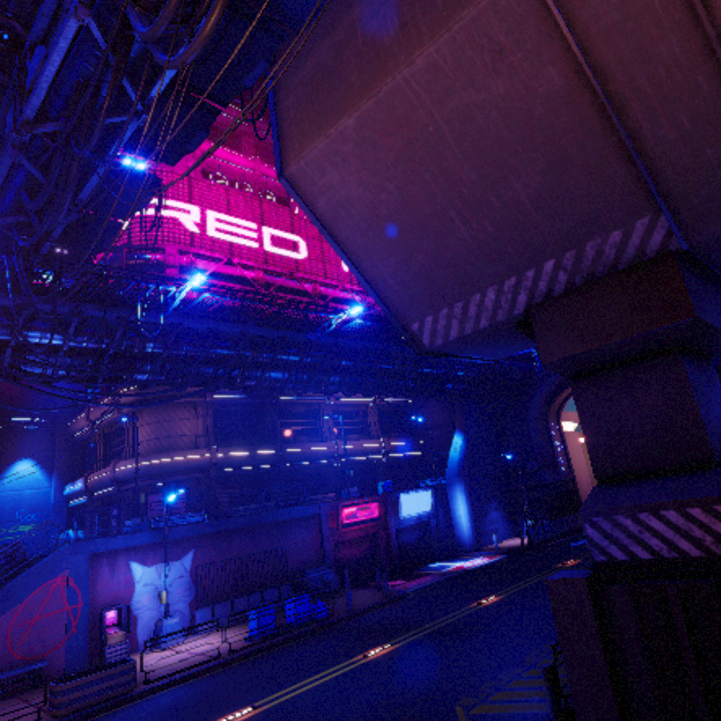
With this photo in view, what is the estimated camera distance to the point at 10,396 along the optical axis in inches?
1565

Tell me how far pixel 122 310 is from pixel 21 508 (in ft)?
87.7

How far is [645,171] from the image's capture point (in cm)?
741

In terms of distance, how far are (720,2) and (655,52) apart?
0.84 m

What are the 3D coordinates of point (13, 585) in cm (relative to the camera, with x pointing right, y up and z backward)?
(-1279, -825, -2106)

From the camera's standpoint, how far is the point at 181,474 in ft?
107

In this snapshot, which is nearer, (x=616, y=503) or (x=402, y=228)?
(x=616, y=503)

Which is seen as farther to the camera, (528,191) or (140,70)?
(140,70)

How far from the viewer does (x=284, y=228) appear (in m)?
41.4

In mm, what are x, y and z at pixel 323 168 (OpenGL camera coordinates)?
(-698, 3742, -9917)

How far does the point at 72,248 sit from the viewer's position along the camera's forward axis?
27.8 metres

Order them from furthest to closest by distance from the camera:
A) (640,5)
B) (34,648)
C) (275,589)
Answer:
(275,589) → (34,648) → (640,5)

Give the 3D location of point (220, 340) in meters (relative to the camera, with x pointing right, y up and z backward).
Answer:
(-6.03, 0.94, -23.30)

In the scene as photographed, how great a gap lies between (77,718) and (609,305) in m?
18.0

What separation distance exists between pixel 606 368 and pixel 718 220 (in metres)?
3.01

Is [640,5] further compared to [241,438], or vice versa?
[241,438]

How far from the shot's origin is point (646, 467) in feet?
28.0

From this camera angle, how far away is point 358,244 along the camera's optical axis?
422 inches

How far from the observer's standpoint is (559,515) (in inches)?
1483

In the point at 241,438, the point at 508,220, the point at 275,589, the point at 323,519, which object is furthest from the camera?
the point at 241,438

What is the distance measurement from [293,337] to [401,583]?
15300mm

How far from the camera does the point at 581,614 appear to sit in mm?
8311

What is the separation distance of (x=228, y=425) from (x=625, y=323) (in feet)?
101
